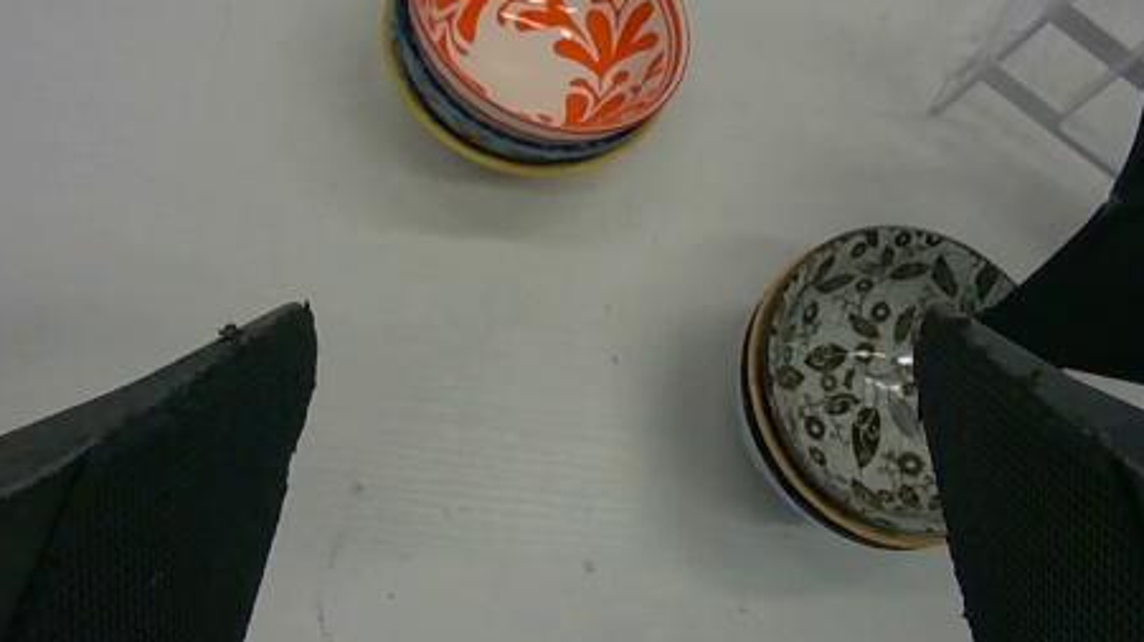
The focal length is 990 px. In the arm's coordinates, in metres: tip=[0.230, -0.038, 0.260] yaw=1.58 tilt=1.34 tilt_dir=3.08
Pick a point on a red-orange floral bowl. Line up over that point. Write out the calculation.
Red-orange floral bowl: pixel (549, 16)
Spot straight below the gripper: (418, 584)
Offset right in the image ≈ 0.025 m
Offset up in the image ≈ 0.229 m
Image right, in the arm's axes = (cos(yaw), sin(yaw)) = (cos(1.58), sin(1.58)) = (-0.009, 1.000)
Image up, in the arm's axes = (-sin(yaw), cos(yaw)) = (-1.000, -0.009)
Move = offset right * image right + offset up * image up = 0.025 * (-0.009, 1.000) + 0.229 * (-1.000, -0.009) = (-0.229, 0.023) m
Goal = tip + move = (0.230, -0.038) + (-0.229, 0.023) = (0.001, -0.015) m
Length of the move = sqrt((-0.229)^2 + 0.023^2) = 0.230 m
Already lined up (within 0.02 m)? 0.230 >= 0.02, so no
